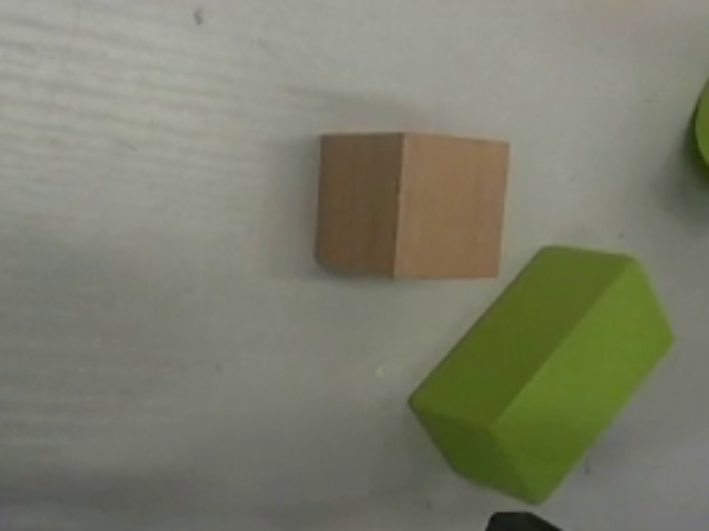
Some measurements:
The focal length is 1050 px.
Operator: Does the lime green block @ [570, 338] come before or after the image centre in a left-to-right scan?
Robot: after
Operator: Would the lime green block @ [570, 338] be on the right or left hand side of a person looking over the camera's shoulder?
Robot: right
